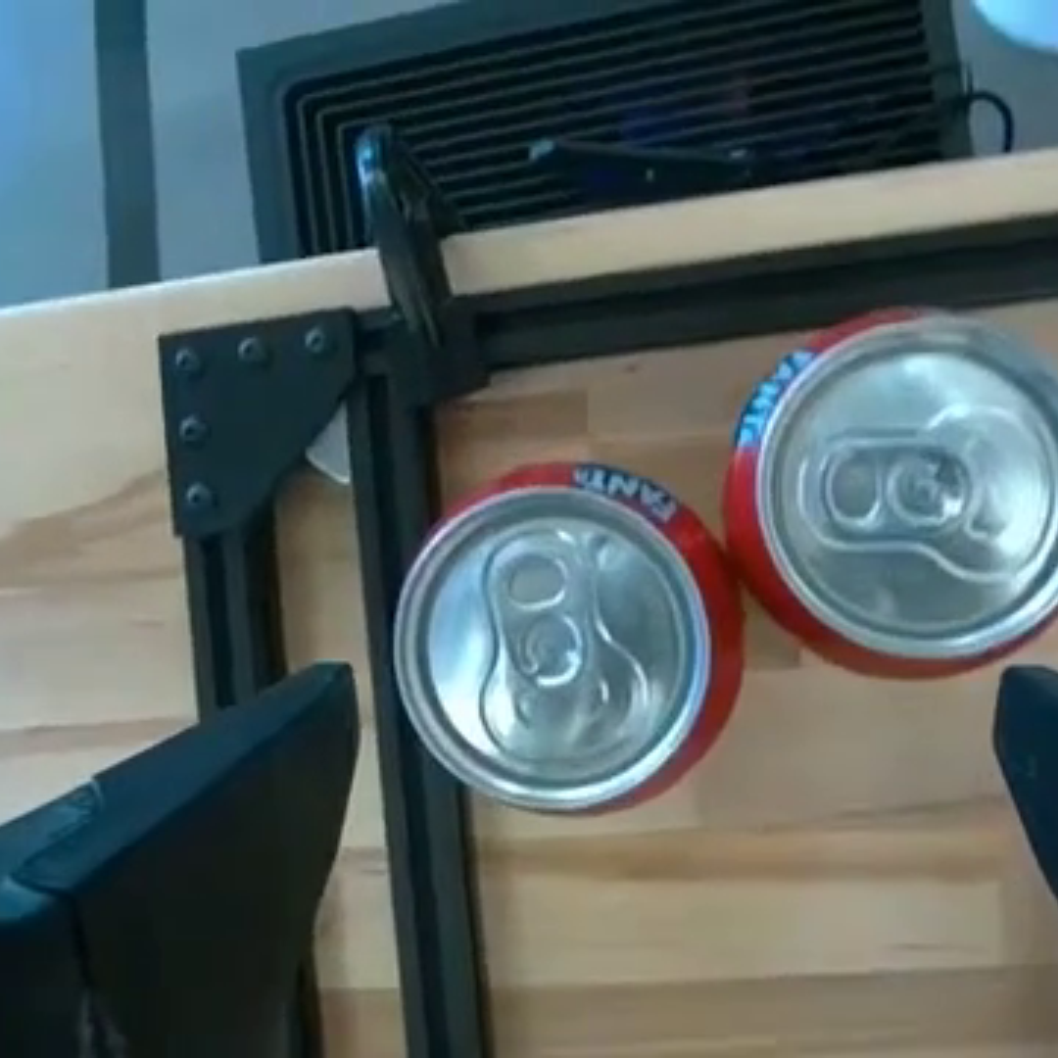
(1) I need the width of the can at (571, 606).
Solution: roughly 0.06 metres
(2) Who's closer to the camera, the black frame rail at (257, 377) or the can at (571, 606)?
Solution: the can
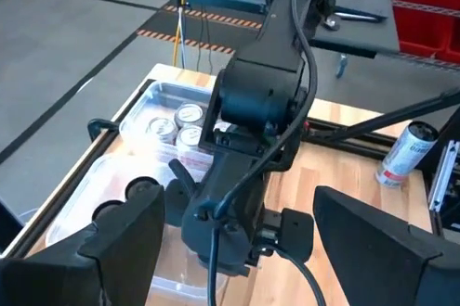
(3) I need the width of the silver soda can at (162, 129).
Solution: roughly 0.06 metres
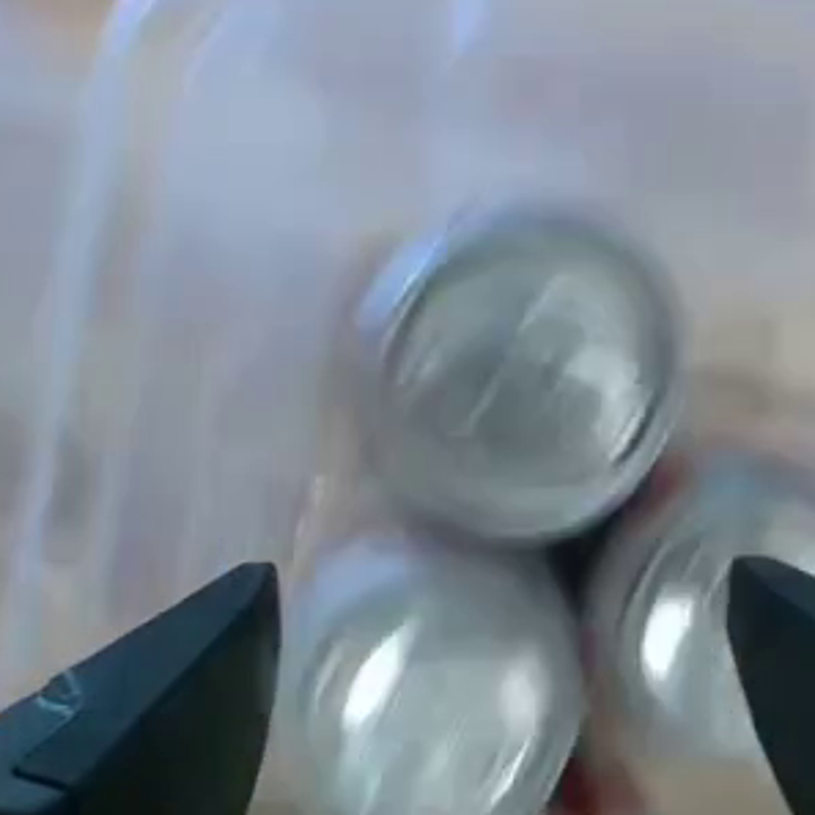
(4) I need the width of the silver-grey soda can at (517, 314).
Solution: roughly 0.06 metres
